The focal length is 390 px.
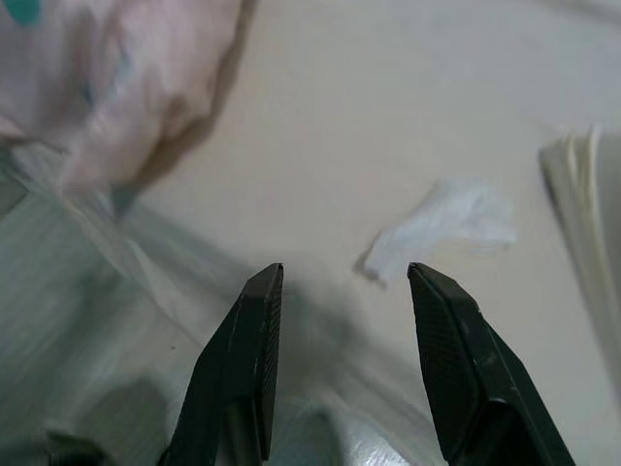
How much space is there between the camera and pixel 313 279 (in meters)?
0.245

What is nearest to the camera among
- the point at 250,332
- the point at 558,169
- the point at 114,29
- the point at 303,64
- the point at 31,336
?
the point at 250,332

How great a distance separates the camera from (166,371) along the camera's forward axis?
0.716 metres

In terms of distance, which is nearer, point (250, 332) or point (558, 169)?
point (250, 332)

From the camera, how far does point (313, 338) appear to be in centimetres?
25.5

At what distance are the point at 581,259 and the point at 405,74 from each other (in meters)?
0.182

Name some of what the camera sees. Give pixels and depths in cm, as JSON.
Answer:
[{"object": "crumpled white tissue", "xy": [447, 226], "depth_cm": 24.4}]

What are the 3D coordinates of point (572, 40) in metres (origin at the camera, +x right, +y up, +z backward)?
(0.207, 0.151, -0.311)

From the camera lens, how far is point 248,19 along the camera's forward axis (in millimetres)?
350

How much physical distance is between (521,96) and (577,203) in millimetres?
95

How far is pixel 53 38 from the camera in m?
0.234

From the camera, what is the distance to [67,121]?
0.942 ft

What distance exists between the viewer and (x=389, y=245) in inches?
9.25

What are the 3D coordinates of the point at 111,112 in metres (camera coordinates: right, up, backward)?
(-0.116, 0.068, -0.224)

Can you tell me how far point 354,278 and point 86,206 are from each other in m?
0.247

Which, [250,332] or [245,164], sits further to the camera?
[245,164]

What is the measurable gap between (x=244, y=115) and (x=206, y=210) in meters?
0.084

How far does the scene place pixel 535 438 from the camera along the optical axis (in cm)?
6.2
